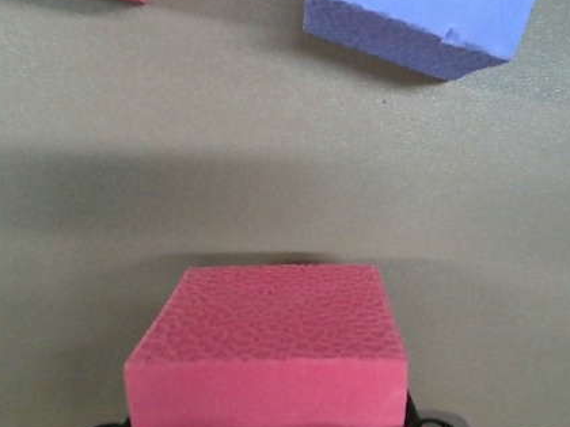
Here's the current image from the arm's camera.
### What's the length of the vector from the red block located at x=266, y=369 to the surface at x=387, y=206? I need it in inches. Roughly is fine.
They're about 4 inches apart.

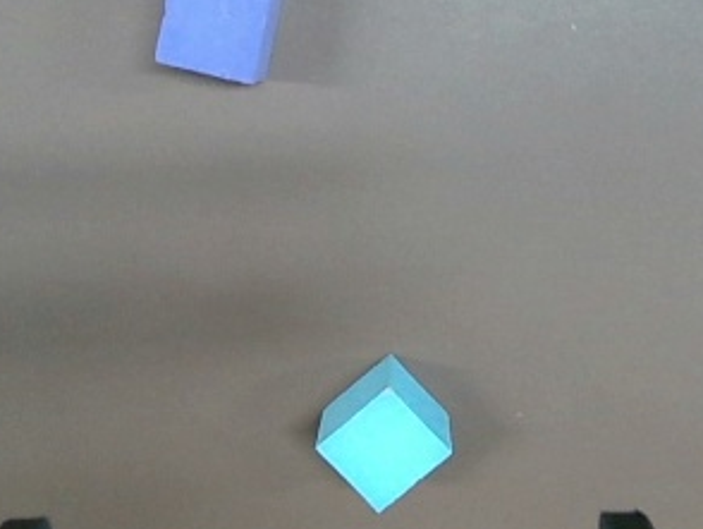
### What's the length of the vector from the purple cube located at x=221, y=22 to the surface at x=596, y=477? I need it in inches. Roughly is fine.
They're about 15 inches apart.

